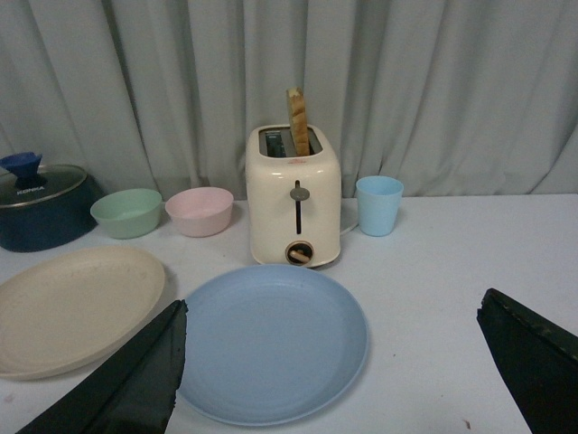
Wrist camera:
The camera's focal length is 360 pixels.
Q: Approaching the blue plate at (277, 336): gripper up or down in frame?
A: down
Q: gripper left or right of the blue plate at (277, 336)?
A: right
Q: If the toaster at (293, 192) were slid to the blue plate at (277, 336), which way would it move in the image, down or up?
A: down
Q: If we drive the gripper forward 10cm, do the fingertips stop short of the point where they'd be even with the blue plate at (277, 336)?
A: yes
